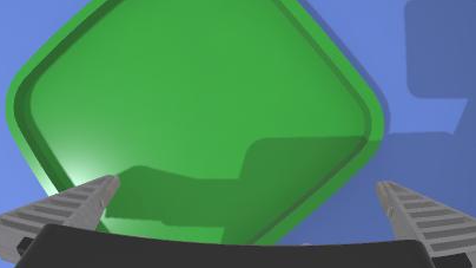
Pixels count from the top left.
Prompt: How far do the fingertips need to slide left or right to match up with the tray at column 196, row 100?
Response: Left: 2.1 cm

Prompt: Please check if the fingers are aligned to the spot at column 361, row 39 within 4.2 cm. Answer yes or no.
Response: No

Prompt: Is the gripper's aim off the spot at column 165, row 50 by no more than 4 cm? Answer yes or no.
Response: No

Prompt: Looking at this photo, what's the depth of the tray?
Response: 13.2 cm

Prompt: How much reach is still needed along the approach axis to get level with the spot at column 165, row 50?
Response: 3.7 cm

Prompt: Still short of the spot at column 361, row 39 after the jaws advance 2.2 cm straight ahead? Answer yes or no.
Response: Yes

